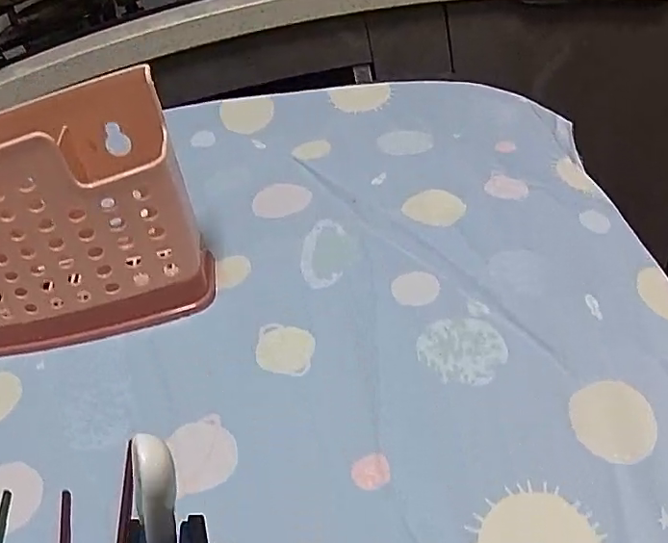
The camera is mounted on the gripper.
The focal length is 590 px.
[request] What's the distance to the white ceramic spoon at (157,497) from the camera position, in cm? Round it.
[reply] About 10 cm from the camera.
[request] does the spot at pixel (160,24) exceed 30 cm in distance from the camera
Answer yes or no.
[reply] Yes
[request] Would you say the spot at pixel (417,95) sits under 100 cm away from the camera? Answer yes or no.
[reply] Yes
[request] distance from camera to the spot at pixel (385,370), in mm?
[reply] Maybe 313 mm.
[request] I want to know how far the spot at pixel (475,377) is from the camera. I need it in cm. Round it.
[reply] 30 cm.
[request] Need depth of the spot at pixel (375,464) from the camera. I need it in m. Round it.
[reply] The spot at pixel (375,464) sits about 0.27 m away.
